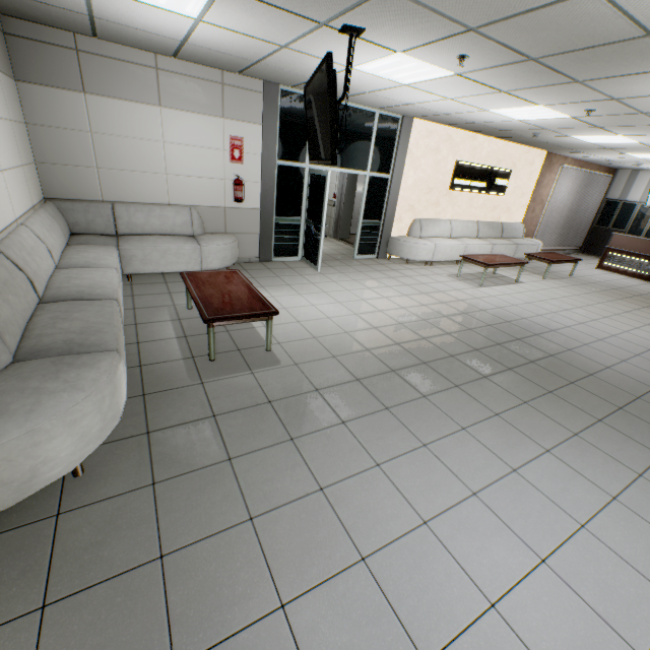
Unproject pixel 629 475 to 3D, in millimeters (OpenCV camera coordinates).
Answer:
(2521, 1250, 2693)

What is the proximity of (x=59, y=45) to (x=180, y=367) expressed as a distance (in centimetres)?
490

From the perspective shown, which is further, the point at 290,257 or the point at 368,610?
the point at 290,257

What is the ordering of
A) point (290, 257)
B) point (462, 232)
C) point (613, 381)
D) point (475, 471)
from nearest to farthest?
point (475, 471), point (613, 381), point (290, 257), point (462, 232)

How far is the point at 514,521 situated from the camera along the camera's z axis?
2.20 m

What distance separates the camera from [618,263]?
1050 cm

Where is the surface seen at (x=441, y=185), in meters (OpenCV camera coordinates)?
(3.14, -3.77, 8.77)

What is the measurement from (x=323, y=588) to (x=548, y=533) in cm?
155

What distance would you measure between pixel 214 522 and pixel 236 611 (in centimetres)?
49

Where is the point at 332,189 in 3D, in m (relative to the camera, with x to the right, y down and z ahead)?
(0.24, -4.29, 10.27)

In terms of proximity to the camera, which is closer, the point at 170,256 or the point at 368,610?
the point at 368,610

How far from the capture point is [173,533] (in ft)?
6.19

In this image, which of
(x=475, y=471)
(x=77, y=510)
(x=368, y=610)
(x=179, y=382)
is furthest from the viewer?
(x=179, y=382)

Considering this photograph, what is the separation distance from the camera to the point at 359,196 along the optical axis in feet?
37.2

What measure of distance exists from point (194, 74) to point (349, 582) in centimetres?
689

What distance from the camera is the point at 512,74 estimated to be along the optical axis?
3973 mm

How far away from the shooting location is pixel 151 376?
10.4ft

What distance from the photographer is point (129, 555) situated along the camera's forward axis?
1764mm

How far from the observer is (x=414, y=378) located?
144 inches

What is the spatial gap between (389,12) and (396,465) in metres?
3.84

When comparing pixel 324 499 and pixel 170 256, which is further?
pixel 170 256

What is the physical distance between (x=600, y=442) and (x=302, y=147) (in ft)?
21.9

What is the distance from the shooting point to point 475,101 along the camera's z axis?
538 cm
